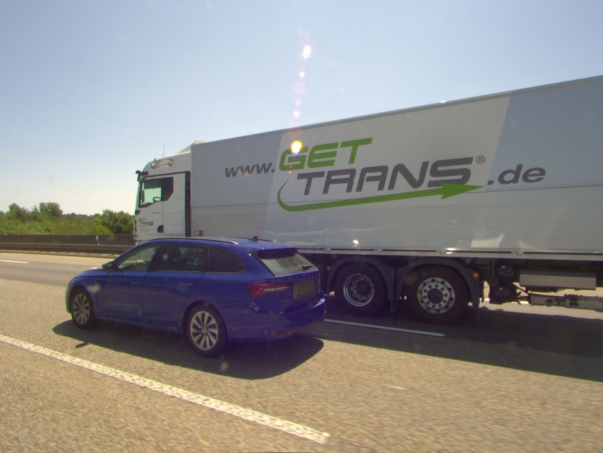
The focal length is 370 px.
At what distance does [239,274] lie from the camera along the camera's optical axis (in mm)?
4450

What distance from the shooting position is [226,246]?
4691 mm

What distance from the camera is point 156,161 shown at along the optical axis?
9778mm

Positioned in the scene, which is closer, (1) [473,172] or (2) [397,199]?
(1) [473,172]

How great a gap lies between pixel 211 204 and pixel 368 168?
377 cm

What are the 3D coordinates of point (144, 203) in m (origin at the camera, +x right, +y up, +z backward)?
(-4.25, 0.59, -9.78)

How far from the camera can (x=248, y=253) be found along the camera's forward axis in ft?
15.0

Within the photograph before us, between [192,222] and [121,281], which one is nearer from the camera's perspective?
[121,281]

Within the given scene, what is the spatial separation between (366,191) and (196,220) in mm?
4182

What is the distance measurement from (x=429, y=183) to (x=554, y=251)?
79.6 inches

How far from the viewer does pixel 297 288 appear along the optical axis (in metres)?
4.30

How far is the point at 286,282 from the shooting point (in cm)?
428

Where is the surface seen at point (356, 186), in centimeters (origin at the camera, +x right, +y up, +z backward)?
(102, 71, -699)

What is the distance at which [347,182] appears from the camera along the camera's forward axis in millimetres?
7083

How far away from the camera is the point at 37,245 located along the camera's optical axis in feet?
91.7

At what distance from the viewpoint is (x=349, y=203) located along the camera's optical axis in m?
7.07

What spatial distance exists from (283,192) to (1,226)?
90.3 metres

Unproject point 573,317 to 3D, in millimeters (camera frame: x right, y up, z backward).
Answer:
(5008, -1620, -7133)

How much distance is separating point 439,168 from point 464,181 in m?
0.45

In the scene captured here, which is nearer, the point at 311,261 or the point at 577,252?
the point at 311,261

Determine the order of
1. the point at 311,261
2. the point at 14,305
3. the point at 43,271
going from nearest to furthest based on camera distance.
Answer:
1. the point at 311,261
2. the point at 14,305
3. the point at 43,271

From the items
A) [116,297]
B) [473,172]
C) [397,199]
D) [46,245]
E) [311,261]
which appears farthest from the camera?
[46,245]

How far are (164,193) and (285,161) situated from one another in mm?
3639
